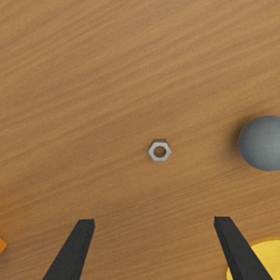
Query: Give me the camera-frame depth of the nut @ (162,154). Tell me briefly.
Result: It's roughly 17.8 cm from the lens.
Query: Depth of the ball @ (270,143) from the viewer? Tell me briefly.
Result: It's 13.6 cm away.
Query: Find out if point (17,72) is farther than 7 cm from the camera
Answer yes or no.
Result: Yes.
